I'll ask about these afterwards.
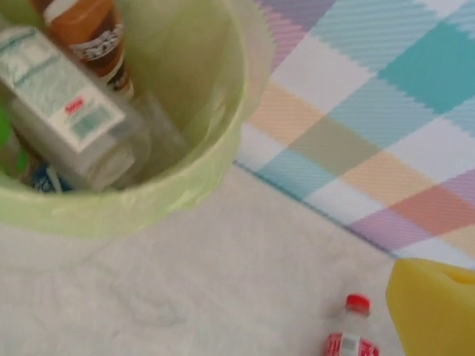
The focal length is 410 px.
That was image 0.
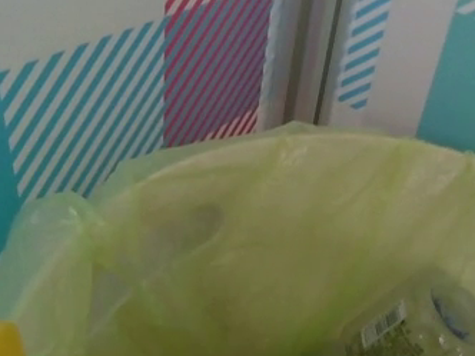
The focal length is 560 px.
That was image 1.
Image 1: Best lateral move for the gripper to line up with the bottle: right.
